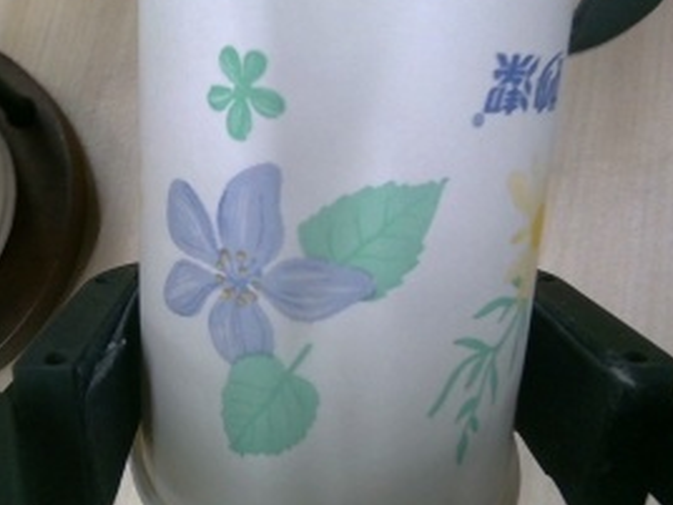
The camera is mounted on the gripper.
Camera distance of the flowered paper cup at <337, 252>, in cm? 5.3 centimetres.
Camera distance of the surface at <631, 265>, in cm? 15.4 centimetres.
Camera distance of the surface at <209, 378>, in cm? 5.9 centimetres.
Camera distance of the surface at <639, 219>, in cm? 15.7 centimetres.
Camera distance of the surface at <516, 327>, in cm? 6.6 centimetres.
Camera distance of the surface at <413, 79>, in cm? 5.0 centimetres.
